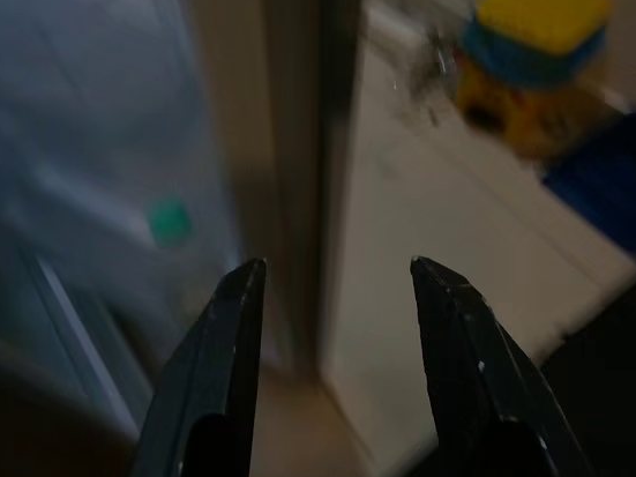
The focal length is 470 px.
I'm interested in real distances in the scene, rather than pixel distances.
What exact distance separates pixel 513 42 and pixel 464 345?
3.088 feet

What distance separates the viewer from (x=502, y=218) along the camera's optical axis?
0.903 meters

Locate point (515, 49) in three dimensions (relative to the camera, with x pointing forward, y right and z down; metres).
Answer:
(0.871, 0.368, -0.354)

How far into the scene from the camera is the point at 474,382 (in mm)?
74

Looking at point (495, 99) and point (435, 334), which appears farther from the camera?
point (495, 99)

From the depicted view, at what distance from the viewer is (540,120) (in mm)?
1020

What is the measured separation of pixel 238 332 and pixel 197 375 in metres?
0.011

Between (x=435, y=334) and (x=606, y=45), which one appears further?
(x=606, y=45)

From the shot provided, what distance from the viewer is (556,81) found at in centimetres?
87.5

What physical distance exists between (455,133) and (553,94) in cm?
20.5

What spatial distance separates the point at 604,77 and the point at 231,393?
111.8cm

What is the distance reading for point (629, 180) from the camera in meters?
0.944

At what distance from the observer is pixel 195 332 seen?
0.271ft

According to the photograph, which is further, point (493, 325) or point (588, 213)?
point (588, 213)

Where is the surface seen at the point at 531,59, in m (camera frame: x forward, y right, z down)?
(0.863, 0.394, -0.331)

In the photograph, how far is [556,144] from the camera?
39.54 inches

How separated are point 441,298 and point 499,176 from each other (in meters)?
0.939

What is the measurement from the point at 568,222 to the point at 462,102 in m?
0.336

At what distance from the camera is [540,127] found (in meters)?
1.029

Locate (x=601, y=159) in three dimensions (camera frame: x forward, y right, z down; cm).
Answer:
(96.2, 58.0, -16.1)

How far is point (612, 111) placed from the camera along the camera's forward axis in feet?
3.169
